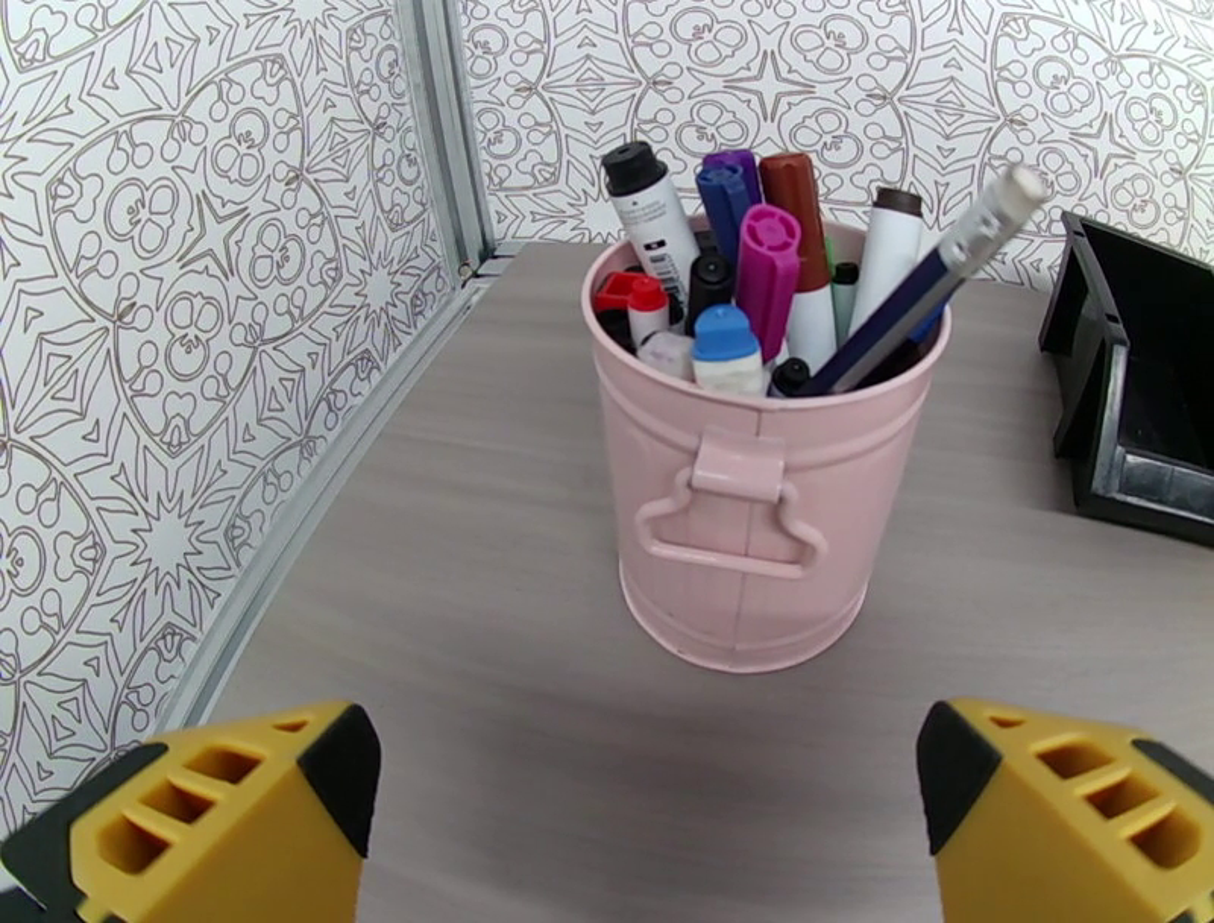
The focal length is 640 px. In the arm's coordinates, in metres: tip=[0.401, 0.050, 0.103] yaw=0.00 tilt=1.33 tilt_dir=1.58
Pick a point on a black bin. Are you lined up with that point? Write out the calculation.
Black bin: pixel (1161, 363)
Going straight down, the gripper lands at: (650, 868)
Error right in the image ≈ 0.336 m
Error up in the image ≈ 0.212 m
Image right, in the arm's axes = (cos(yaw), sin(yaw)) = (cos(0.00), sin(0.00)) = (1.000, 0.000)
Image up, in the arm's axes = (-sin(yaw), cos(yaw)) = (0.000, 1.000)
Move = error right × image right + error up × image up = 0.336 × (1.000, 0.000) + 0.212 × (0.000, 1.000) = (0.336, 0.212) m
Goal = tip + move = (0.401, 0.050) + (0.336, 0.212) = (0.737, 0.262) m
Length of the move = √(0.336² + 0.212²) = 0.397 m
Lined up (within 0.02 m)? 0.397 ≥ 0.02, so no
